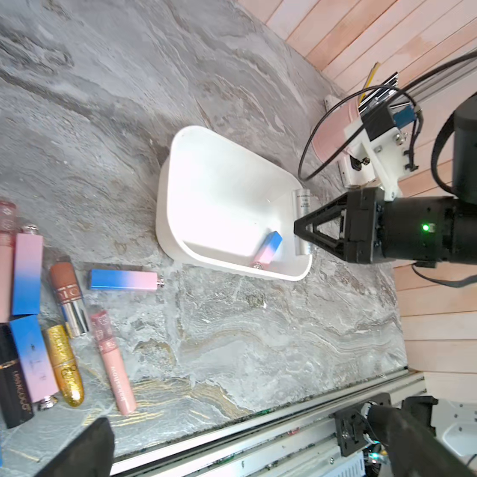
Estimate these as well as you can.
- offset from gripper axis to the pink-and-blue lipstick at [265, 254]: Right by 0.022 meters; down by 0.100 meters
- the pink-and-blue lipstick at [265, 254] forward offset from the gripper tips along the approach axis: 0.336 meters
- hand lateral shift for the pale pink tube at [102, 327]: Left by 0.151 meters
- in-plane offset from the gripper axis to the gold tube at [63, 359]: Left by 0.172 meters; down by 0.105 meters
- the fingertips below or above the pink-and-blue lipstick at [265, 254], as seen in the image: Below
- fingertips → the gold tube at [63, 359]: 0.244 meters
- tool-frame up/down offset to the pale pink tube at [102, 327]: Down by 0.099 meters
